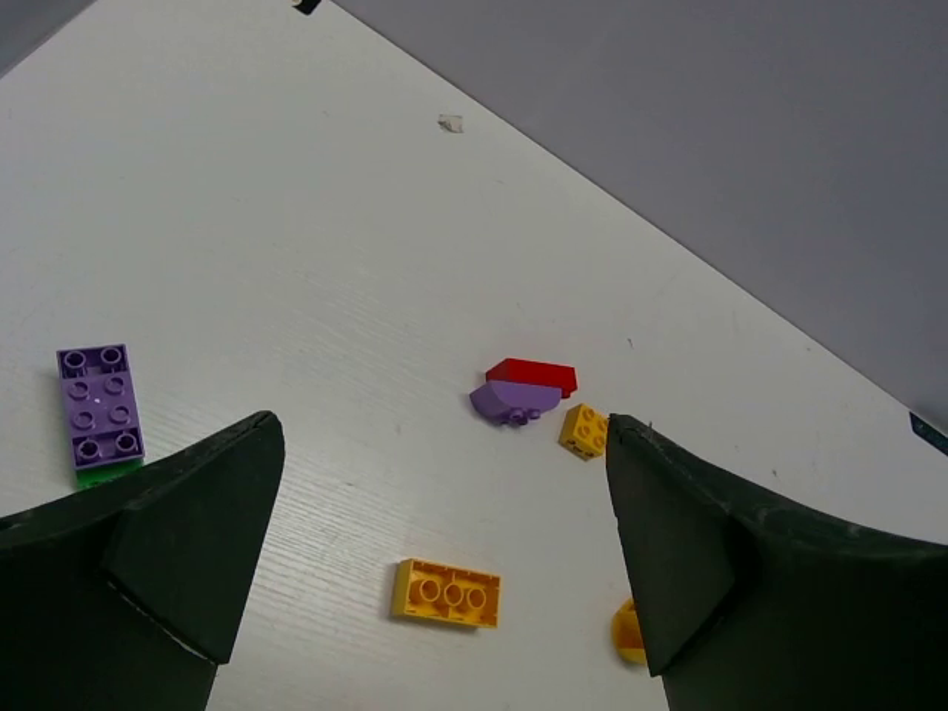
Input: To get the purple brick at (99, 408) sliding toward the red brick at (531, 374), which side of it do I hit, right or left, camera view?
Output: left
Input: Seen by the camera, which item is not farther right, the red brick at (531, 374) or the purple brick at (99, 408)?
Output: the purple brick
